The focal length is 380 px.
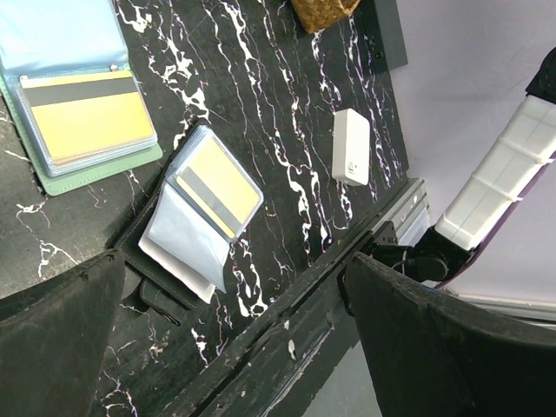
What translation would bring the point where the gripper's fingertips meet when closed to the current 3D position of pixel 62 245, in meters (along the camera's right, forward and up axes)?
(-0.138, 0.108, -0.008)

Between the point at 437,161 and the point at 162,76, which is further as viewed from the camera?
the point at 437,161

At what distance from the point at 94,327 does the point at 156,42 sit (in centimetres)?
28.9

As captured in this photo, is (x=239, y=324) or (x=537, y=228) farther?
(x=537, y=228)

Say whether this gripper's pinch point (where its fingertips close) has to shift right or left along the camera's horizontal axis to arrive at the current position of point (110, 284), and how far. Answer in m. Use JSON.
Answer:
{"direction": "left", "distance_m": 0.042}

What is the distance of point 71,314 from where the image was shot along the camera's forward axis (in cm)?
9.8

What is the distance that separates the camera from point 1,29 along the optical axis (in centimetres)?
22.3

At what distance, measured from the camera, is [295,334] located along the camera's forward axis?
474 millimetres

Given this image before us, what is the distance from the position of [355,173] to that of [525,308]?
1.706 ft

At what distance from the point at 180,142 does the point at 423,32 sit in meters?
0.573

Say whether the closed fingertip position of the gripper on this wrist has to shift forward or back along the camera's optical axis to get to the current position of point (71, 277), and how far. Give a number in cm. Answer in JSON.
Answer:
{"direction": "back", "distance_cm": 4.5}

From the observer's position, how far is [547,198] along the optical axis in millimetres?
721

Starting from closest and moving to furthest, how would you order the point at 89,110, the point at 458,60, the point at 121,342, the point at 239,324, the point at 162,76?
the point at 89,110
the point at 121,342
the point at 162,76
the point at 239,324
the point at 458,60

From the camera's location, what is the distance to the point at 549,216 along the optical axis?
28.85 inches

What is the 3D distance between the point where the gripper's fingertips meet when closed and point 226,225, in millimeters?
212

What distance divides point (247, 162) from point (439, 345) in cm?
34.6

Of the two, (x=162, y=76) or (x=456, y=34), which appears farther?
(x=456, y=34)

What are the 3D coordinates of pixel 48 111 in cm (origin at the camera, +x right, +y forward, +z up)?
(-15.4, 23.8, 6.5)

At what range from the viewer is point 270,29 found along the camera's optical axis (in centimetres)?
45.7

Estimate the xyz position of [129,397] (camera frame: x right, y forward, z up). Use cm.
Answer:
(-12.0, 29.1, -15.4)

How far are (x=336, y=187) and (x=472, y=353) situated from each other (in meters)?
0.494

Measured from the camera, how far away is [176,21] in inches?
13.66

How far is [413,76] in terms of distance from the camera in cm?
74.4

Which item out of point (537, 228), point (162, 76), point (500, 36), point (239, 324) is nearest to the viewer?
point (162, 76)

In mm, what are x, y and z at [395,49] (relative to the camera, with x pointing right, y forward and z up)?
(209, 697, 286)

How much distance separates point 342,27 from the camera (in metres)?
0.601

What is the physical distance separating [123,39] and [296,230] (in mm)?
289
